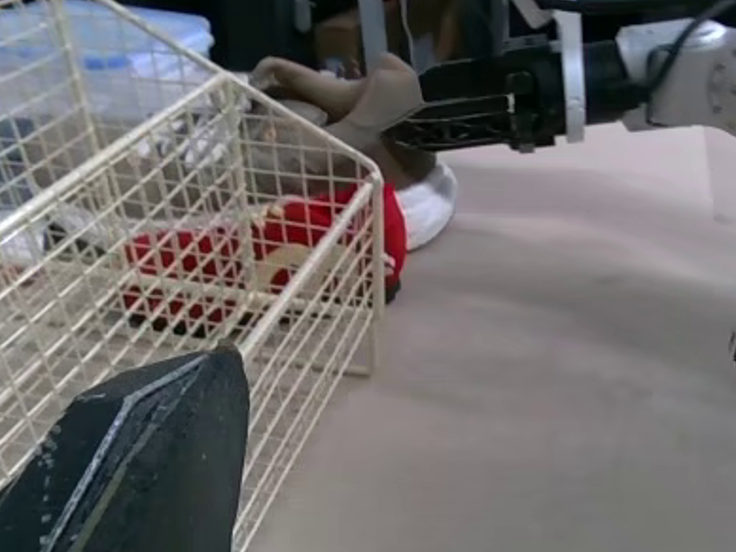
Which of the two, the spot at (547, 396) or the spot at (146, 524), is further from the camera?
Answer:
spot at (547, 396)
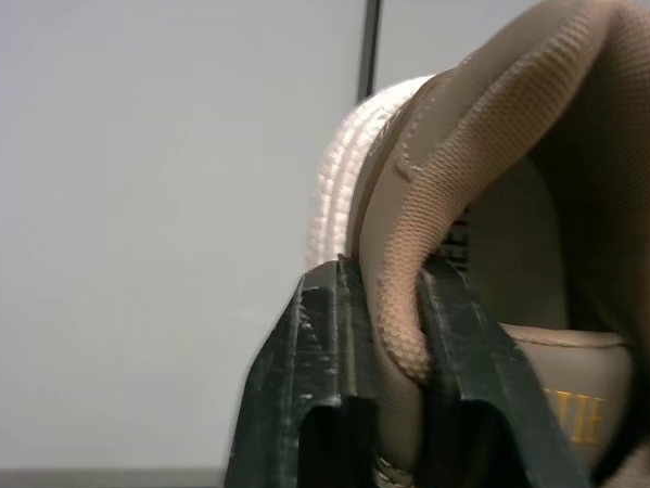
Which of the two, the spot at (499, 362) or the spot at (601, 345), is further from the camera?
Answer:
spot at (601, 345)
